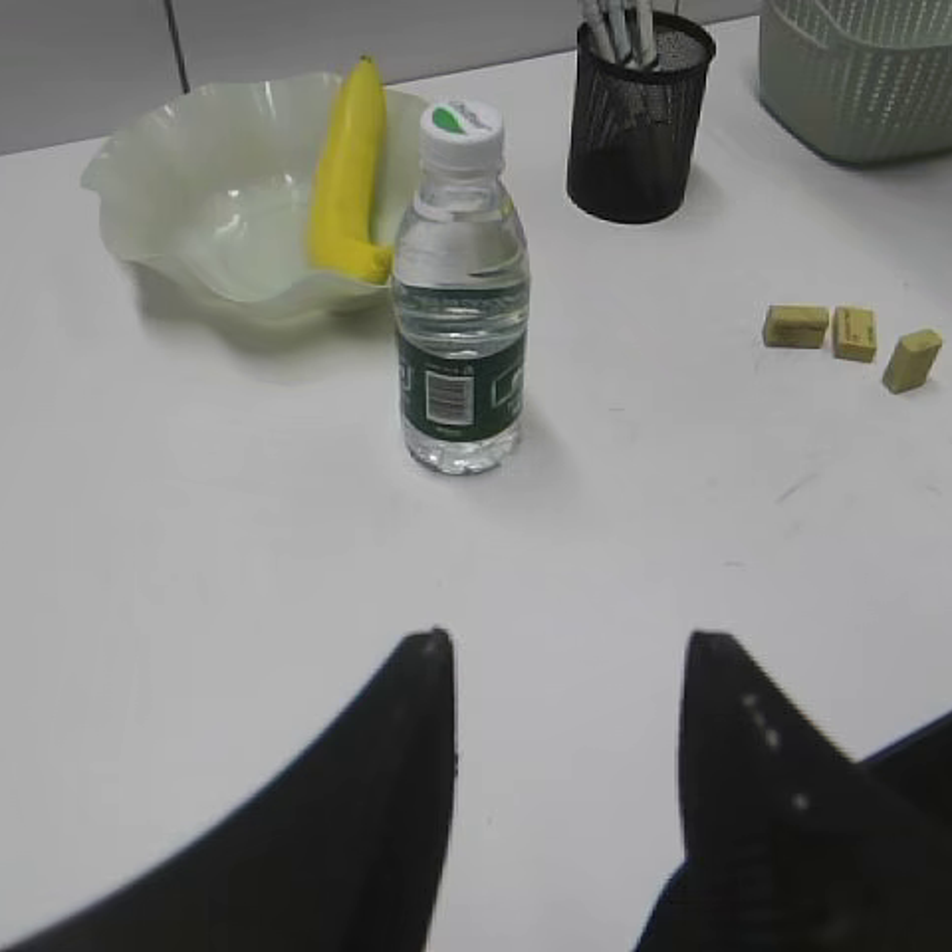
(1) Should a stitched panorama frame go on the left or right edge to reveal more space on the banana's side of the gripper?
Solution: Left
(2) Turning the photo 90 degrees so its left edge becomes the bottom, would the banana be above or below the gripper?
Solution: Below
